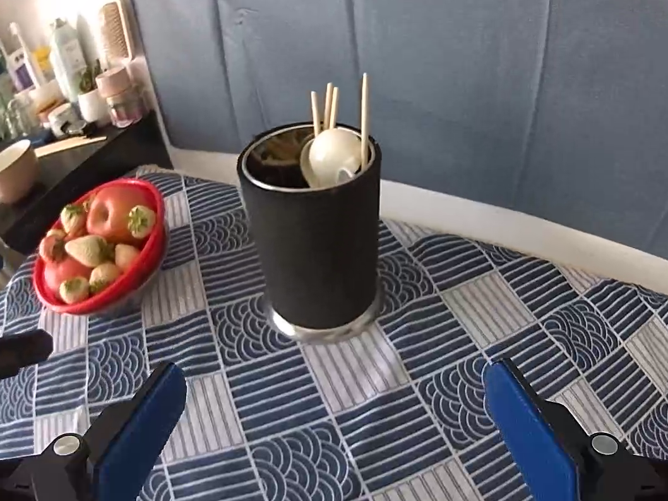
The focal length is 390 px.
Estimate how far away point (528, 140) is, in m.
0.38
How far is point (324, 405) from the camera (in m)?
0.31
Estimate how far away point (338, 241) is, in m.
0.28
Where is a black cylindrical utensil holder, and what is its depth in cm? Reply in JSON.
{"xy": [316, 237], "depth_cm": 27.1}
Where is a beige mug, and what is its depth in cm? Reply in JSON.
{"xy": [10, 174], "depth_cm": 42.2}
